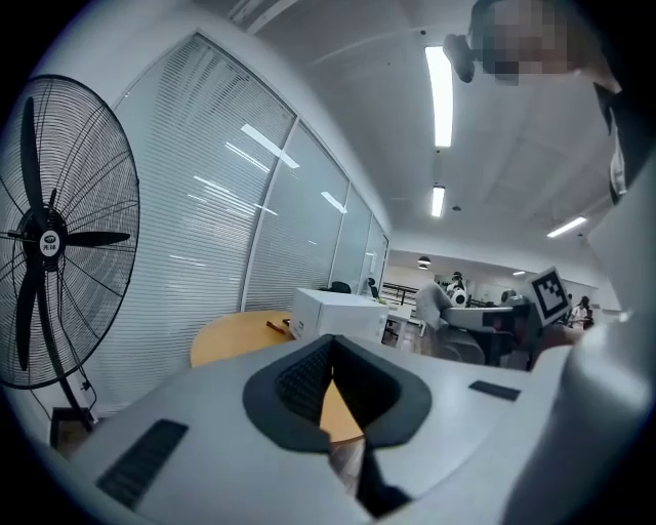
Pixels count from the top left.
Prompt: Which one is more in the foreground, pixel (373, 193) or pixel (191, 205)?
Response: pixel (191, 205)

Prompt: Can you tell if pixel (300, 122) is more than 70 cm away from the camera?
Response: yes

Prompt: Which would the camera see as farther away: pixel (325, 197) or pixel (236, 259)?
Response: pixel (325, 197)

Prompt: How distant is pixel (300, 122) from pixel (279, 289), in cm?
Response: 148.8 cm

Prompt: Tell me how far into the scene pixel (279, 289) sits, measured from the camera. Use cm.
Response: 124.1 cm

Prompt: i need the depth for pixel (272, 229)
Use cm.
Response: 109.9 cm

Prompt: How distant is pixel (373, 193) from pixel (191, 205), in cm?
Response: 267.6 cm

